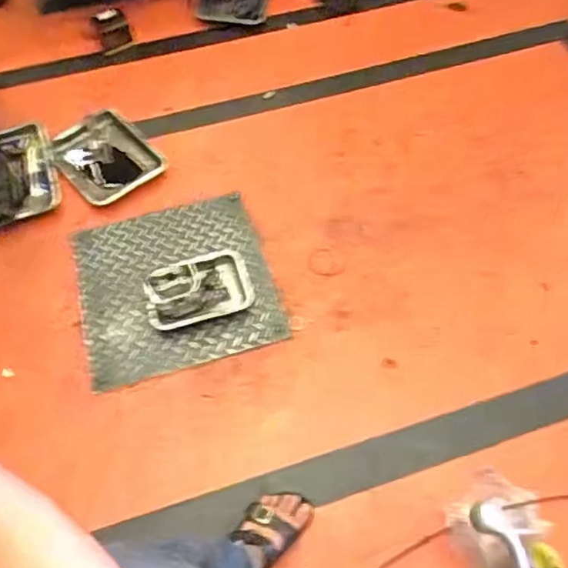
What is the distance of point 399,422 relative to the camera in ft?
4.57

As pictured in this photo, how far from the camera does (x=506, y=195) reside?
1805 millimetres

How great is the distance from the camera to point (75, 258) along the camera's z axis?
162.0 cm

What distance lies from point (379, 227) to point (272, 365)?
53.1 cm

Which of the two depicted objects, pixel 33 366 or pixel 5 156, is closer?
pixel 33 366

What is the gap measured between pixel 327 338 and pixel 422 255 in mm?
364

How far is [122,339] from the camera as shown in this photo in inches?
58.75

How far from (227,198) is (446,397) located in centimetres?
84.1

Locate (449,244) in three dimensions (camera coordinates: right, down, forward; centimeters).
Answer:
(46.7, -11.2, 161.7)

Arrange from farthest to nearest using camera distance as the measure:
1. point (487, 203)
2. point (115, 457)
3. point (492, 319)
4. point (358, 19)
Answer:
point (358, 19), point (487, 203), point (492, 319), point (115, 457)

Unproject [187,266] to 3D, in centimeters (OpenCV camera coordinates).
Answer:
(-26.0, -4.7, 153.9)

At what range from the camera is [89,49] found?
2.28 meters

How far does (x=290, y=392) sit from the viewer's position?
56.68 inches

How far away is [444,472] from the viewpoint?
1.31 meters

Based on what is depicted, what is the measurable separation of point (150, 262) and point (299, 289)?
42.5cm

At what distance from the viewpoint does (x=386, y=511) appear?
4.168ft

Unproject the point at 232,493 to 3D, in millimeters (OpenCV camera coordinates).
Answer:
(-118, 472, 1321)

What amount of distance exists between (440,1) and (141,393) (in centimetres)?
218.3

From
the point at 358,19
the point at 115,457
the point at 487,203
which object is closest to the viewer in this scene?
the point at 115,457

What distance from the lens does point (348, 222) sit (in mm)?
1723

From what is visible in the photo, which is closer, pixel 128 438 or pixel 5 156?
pixel 128 438

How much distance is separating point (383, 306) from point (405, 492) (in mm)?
457

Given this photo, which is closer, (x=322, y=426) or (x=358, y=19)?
(x=322, y=426)
